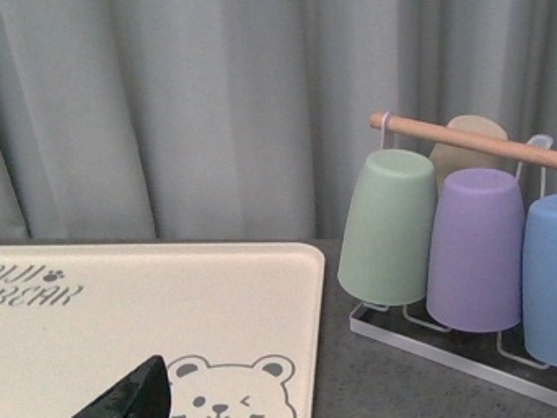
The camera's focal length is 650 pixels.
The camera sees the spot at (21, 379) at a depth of 22 inches.
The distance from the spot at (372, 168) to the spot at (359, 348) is 6 inches.
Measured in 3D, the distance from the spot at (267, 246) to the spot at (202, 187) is 4 inches.
